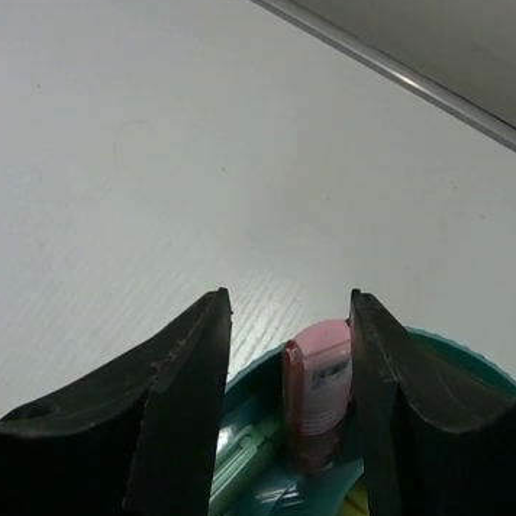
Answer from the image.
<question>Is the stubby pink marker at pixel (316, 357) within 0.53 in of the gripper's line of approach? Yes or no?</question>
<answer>No.</answer>
